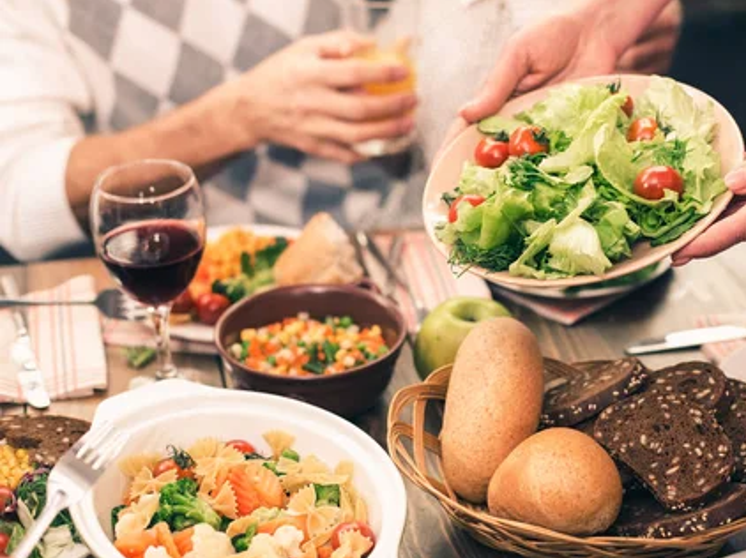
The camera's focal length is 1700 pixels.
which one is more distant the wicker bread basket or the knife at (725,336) knife
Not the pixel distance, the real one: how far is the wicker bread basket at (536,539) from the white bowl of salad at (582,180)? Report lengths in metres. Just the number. 0.30
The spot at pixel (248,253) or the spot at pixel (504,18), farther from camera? spot at pixel (504,18)
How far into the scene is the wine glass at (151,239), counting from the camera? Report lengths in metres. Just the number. 1.37
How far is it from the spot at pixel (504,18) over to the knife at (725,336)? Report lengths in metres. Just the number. 0.58
